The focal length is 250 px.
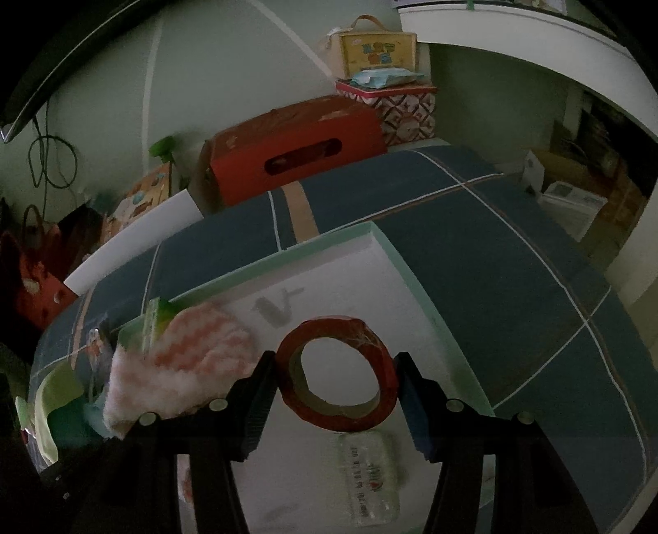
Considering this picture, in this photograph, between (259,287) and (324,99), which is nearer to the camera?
(259,287)

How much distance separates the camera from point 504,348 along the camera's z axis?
0.515 feet

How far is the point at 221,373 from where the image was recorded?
0.146 metres

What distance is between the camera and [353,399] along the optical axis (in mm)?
163

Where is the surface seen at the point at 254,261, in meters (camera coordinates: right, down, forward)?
(-0.083, -0.030, 0.259)

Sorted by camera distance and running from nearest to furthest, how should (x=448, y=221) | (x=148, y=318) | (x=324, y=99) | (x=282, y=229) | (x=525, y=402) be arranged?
(x=525, y=402)
(x=148, y=318)
(x=448, y=221)
(x=282, y=229)
(x=324, y=99)

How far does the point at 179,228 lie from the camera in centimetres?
37.5

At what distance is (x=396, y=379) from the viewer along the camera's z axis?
0.099m

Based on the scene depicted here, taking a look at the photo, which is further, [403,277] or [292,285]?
[292,285]

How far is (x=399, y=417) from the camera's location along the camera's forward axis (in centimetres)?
15.0

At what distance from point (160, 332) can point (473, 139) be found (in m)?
1.085

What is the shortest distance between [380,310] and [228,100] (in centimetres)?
63.4

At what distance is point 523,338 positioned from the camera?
0.513ft

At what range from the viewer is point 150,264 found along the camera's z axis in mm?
305

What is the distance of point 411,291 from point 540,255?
156mm

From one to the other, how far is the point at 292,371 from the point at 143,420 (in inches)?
2.73

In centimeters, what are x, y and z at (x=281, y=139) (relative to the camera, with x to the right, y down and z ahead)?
(-9.0, -26.6, 38.3)

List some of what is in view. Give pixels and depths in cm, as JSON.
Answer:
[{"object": "tray", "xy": [411, 279], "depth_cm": 18.0}]
